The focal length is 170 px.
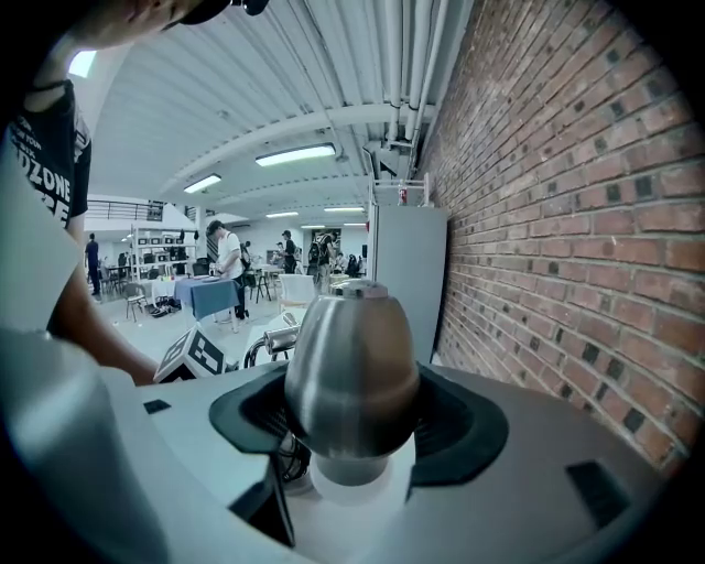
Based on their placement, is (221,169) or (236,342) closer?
(236,342)

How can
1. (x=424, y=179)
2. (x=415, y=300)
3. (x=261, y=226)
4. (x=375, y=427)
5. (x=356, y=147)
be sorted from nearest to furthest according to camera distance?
(x=375, y=427), (x=415, y=300), (x=424, y=179), (x=356, y=147), (x=261, y=226)

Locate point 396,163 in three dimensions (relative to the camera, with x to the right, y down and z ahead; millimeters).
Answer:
(627, -1751, 2150)

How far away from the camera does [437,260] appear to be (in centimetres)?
109.6

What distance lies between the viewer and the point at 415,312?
46.69 inches

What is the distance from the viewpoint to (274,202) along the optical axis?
3.981 m

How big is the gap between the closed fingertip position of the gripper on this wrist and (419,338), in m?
1.292

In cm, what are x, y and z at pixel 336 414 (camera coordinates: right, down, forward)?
(-0.8, 5.9, 6.1)

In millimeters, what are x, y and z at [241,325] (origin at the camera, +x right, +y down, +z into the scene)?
(-1856, 744, 2399)

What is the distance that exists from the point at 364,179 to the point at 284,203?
85.53 inches

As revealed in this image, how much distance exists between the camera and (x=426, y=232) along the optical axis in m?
1.077

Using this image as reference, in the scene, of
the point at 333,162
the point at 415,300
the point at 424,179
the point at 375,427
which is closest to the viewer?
the point at 375,427

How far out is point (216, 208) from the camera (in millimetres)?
3939

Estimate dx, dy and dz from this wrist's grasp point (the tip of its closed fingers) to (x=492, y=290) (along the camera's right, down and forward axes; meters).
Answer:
(0.633, -0.009, 0.516)

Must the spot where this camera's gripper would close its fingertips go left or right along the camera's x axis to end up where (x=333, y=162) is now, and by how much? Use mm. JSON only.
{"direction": "left", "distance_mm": 387}

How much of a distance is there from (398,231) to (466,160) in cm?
65.6

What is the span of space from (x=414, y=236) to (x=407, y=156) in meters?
1.694

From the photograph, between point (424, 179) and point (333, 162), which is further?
point (333, 162)

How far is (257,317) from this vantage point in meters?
2.745

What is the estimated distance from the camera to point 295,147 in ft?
7.226

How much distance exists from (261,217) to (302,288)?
3.412 meters

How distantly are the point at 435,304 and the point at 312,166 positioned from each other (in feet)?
10.932

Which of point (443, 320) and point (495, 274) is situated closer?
point (495, 274)

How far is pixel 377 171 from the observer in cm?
259.0

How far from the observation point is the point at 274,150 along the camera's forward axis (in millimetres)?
2217

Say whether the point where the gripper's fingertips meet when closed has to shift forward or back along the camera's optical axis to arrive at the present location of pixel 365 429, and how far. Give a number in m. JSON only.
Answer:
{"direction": "back", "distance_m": 0.047}

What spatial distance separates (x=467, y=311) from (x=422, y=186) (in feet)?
4.360
